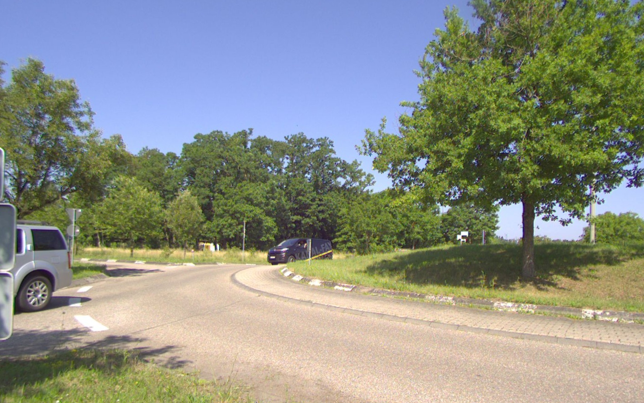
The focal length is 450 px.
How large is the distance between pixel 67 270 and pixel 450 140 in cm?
990

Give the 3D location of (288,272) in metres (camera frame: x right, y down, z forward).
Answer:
(-1.20, 2.43, 15.94)

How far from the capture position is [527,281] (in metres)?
11.9

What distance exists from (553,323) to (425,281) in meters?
4.02

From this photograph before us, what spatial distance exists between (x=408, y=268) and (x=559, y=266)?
4.40 m

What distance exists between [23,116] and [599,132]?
1701 centimetres

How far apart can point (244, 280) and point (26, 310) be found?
22.3 ft

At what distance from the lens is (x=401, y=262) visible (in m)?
16.2

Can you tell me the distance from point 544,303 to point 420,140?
4574mm

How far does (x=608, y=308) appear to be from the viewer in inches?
334

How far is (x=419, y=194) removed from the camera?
35.3 feet

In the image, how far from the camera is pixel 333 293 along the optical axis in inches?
436

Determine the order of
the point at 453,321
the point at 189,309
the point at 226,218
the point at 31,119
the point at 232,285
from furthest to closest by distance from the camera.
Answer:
the point at 226,218 > the point at 31,119 > the point at 232,285 > the point at 189,309 > the point at 453,321

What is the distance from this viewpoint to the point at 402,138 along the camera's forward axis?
11959 millimetres

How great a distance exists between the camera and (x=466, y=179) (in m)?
10.5

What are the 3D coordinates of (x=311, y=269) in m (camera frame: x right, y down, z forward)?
(-0.37, 2.20, 15.02)

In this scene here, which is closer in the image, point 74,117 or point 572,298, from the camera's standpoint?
point 572,298

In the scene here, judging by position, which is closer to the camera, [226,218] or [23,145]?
[23,145]

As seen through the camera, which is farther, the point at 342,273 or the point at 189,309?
the point at 342,273

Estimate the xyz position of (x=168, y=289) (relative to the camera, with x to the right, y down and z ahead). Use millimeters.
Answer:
(-4330, 2367, 12376)

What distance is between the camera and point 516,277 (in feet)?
40.0

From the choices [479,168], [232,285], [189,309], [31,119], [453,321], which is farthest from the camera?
[31,119]

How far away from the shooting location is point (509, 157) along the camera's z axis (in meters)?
10.4
